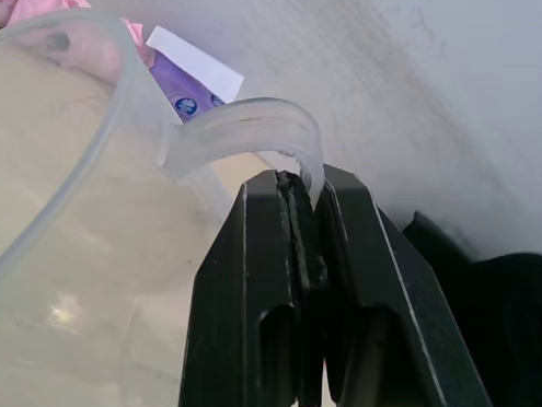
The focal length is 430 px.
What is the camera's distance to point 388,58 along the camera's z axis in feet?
2.01

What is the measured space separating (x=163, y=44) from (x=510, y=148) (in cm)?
57.2

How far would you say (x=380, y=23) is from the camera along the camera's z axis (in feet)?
1.91

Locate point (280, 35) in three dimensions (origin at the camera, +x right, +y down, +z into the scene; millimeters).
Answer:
(14, -231, 585)

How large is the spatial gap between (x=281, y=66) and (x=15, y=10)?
33.4 centimetres

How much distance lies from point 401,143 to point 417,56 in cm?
14.2

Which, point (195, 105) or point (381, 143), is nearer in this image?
point (195, 105)

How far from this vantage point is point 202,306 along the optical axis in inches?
2.44

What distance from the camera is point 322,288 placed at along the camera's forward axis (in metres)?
0.06

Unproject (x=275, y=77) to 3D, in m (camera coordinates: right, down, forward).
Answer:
(0.006, -0.183, 0.619)

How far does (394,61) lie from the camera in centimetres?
61.6

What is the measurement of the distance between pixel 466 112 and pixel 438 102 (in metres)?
0.05

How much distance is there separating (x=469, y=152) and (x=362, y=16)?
0.976 feet

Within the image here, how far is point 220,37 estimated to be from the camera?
1.907ft

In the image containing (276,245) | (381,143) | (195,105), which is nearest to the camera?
(276,245)

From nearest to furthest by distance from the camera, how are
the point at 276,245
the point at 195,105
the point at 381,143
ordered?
the point at 276,245
the point at 195,105
the point at 381,143

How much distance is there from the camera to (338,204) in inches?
2.75

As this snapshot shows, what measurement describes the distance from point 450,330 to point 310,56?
588 mm

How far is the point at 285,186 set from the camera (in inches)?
3.05

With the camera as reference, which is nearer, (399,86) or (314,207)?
(314,207)

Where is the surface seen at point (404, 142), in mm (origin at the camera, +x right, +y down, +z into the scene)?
(215, -99, 697)

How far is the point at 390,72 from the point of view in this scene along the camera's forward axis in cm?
62.6

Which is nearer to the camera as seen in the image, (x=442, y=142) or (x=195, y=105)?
(x=195, y=105)
